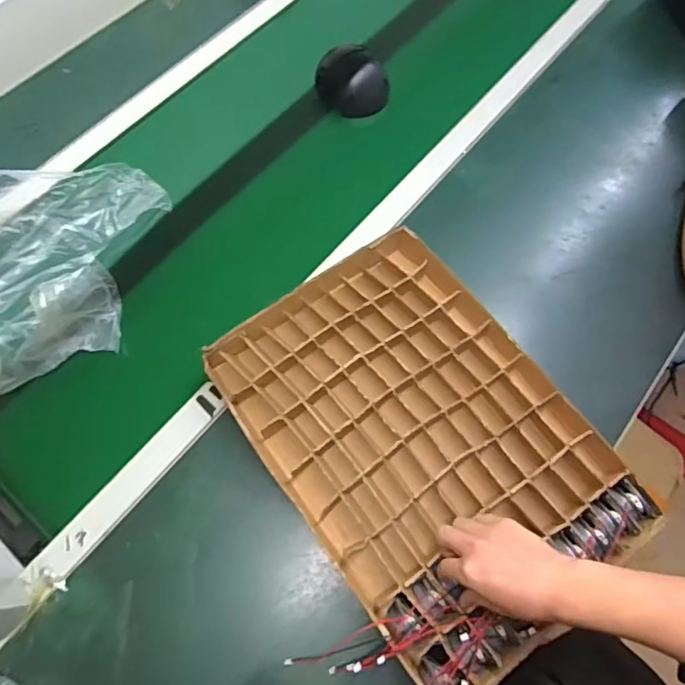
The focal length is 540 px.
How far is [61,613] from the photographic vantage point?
60.1cm

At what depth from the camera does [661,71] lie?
90.4 cm

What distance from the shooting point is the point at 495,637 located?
0.540 m

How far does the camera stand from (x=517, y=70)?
895mm

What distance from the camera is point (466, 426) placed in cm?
62.3

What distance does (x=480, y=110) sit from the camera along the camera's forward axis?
876 mm

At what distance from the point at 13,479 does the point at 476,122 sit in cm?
85.5

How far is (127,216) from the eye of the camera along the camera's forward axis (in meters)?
0.780

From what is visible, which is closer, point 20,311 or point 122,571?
point 122,571

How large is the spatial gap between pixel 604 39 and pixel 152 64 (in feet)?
2.737

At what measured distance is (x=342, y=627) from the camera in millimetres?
584

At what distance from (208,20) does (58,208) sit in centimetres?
51.6

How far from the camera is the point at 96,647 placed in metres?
0.586

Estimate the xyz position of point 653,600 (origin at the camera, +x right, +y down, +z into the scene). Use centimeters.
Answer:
(23.4, 19.3, 40.8)

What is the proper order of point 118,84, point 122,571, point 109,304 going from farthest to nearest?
1. point 118,84
2. point 109,304
3. point 122,571

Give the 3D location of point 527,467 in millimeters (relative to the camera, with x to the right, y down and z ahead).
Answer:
(207, 139, 604)

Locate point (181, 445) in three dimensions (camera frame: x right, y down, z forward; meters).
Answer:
(-0.194, 0.123, 0.661)

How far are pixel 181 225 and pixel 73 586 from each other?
49.2 cm

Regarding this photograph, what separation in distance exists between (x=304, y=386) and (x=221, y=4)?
80.1 centimetres

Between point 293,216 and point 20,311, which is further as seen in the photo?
point 293,216

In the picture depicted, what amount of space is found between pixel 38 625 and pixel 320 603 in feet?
0.991

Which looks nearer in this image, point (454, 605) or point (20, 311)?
point (454, 605)

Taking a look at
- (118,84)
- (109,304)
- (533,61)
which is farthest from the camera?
(118,84)
